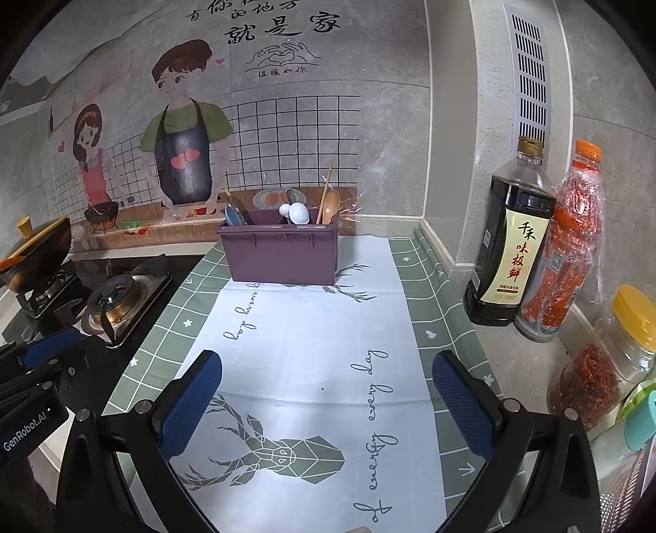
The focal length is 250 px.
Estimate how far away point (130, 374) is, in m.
0.24
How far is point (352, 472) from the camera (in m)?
0.17
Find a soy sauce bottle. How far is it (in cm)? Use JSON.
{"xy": [522, 197], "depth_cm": 21.2}
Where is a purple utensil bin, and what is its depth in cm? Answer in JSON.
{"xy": [272, 250], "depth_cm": 38.0}
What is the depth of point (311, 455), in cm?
19.2
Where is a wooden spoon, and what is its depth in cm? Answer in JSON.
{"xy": [331, 204], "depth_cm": 39.9}
